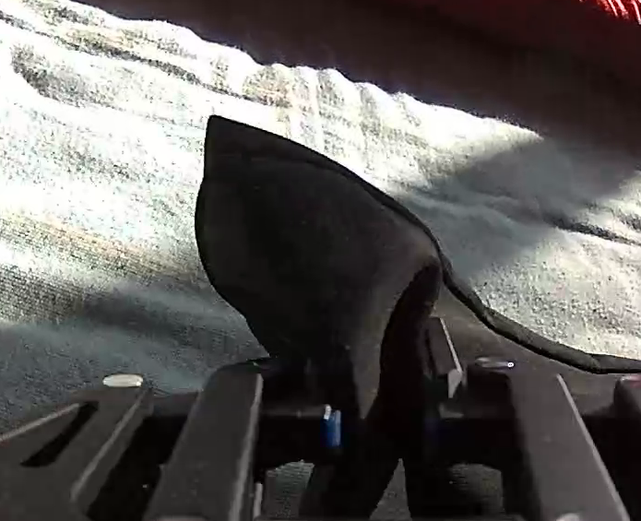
Relative to the camera, the spot at x=572, y=266 sits at a depth of 356 mm.
The distance of the spot at x=331, y=51 from the spot at x=183, y=22 is about 97 mm.
The depth of the spot at x=263, y=3 is 425 mm.
Of the spot at x=268, y=65 and the spot at x=619, y=182, the lower depth value goes to the spot at x=268, y=65.
Of the spot at x=599, y=487 and the spot at x=331, y=51, the camera is farther from the spot at x=331, y=51.
From the viewpoint of this photo, the spot at x=183, y=22 is 376 mm away.
